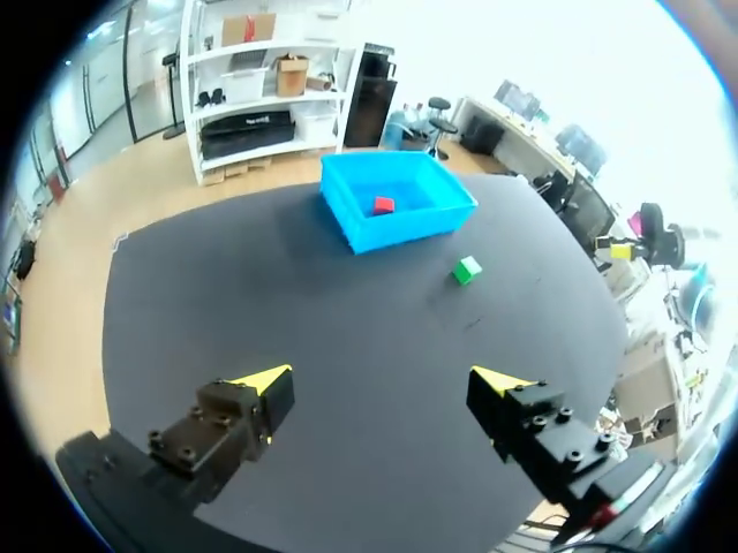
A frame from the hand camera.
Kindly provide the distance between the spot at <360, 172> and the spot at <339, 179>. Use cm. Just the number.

10.2

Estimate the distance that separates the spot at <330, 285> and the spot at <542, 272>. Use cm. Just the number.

44.6

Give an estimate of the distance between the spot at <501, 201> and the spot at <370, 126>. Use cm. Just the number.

168.6

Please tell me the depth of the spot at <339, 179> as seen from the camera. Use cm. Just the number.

32.2

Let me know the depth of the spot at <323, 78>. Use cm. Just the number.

125.8

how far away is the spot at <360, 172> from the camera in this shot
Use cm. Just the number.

40.7

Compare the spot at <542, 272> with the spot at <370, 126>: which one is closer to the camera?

spot at <542, 272>

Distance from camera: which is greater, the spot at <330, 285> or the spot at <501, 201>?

spot at <501, 201>

